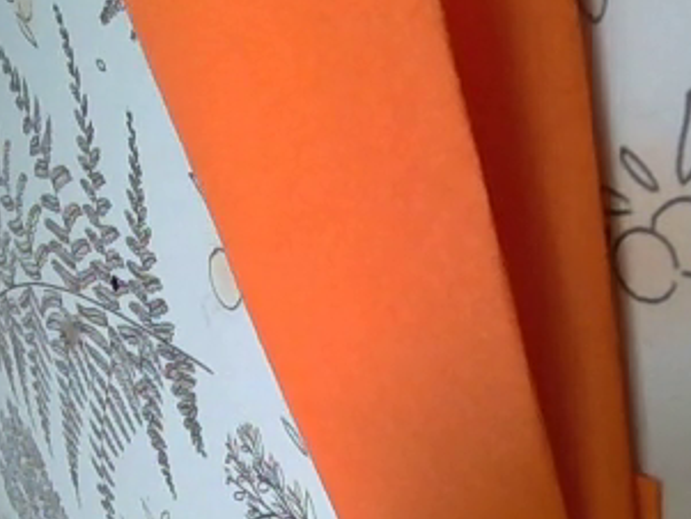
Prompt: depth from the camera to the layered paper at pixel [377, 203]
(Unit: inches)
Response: ~2.8 in.

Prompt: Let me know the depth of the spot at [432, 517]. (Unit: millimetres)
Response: ~77 mm.

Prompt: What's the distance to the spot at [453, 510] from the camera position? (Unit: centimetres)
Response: ~7.4 cm.

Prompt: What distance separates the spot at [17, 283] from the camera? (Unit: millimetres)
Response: ~204 mm.

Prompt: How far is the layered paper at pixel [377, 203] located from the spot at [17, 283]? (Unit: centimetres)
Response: ~15.3 cm.

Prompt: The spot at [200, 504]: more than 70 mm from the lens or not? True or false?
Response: True.

